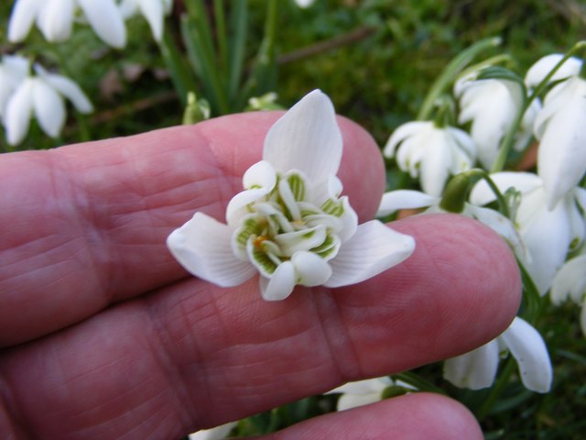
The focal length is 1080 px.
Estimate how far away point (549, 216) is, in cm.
16.9
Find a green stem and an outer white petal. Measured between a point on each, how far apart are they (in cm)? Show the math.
Green stem: pixel (453, 73), depth ≈ 19.5 cm
Outer white petal: pixel (306, 139), depth ≈ 15.0 cm
Offset in the image plane ≈ 3.1 cm
Depth offset = 19.5 - 15.0 = 4.5 cm
Distance = √(offset in the image plane² + depth offset²) = √(3.1² + 4.5²) = 5.5 cm
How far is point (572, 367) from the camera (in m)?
0.21
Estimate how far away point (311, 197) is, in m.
0.15
